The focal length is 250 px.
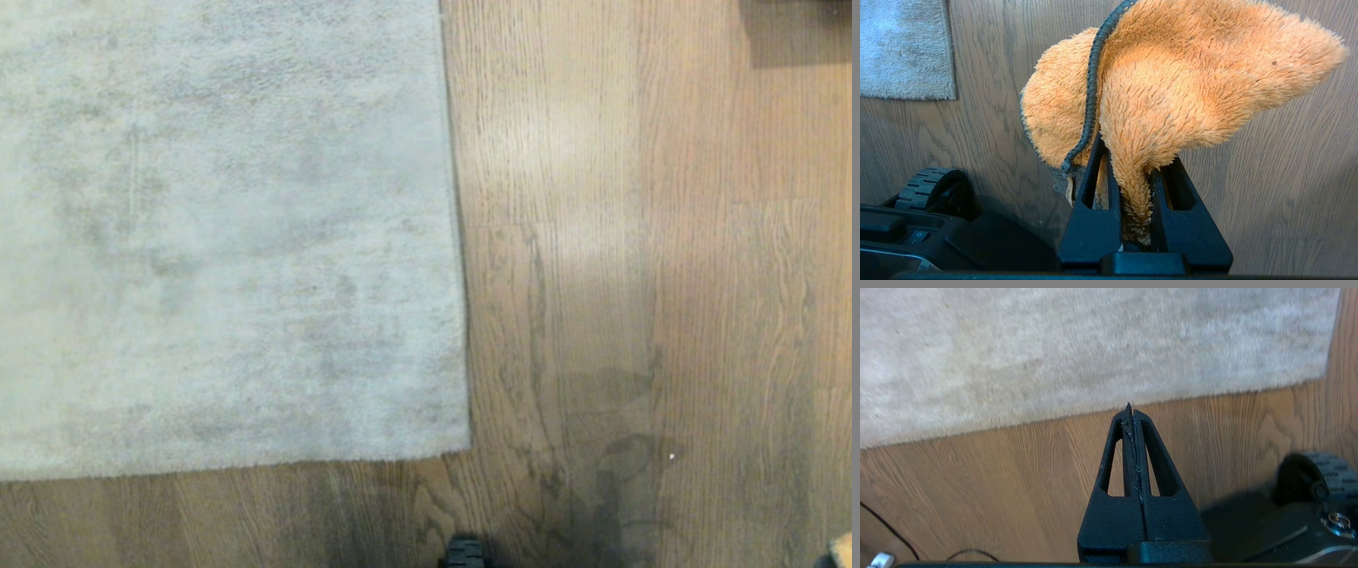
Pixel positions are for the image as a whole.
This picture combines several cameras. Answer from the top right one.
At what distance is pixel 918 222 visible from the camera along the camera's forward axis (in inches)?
13.76

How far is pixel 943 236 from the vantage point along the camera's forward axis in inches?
12.58

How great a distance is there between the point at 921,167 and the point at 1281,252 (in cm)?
81.5

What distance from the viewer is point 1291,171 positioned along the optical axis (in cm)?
49.7

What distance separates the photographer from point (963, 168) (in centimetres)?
52.1

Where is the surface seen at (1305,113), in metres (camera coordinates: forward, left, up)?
(0.456, -0.361, 0.049)

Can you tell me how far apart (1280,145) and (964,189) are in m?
0.632

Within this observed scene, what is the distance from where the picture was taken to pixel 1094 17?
0.419 m

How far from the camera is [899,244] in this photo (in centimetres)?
30.4

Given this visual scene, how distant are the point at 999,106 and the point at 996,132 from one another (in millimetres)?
53

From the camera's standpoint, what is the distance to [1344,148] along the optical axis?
1.546 ft

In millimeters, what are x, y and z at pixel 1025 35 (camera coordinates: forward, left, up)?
(434, 147, 182)

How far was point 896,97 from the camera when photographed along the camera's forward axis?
1.493ft

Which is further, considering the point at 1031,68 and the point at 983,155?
the point at 983,155

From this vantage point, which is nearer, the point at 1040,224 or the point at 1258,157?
the point at 1258,157

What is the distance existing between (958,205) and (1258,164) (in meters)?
0.595

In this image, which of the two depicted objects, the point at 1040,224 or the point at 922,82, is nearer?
the point at 922,82
